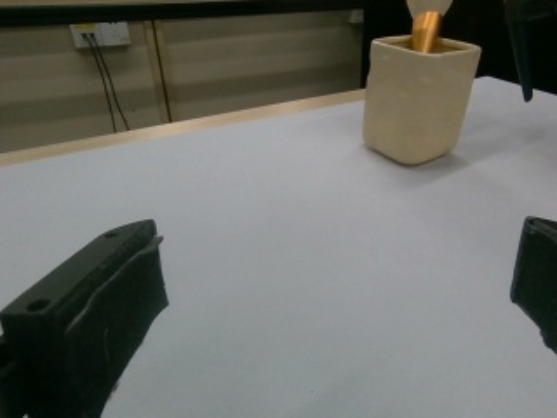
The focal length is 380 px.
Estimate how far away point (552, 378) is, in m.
0.20
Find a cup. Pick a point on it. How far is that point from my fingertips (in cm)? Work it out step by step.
Where the fingertips would meet: at (331, 234), depth ≈ 11.4 cm
Cup: at (418, 84), depth ≈ 33.0 cm
Ahead = object depth - fingertip depth = 33.0 - 11.4 = 21.6 cm
Right of the fingertips ≈ 9.5 cm
Down from the fingertips ≈ -11.7 cm
Distance = sqrt(ahead^2 + right^2 + down^2) = sqrt(21.6^2 + 9.5^2 + (-11.7)^2) = 26.3 cm
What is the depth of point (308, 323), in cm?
22.2
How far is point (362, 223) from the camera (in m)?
0.30
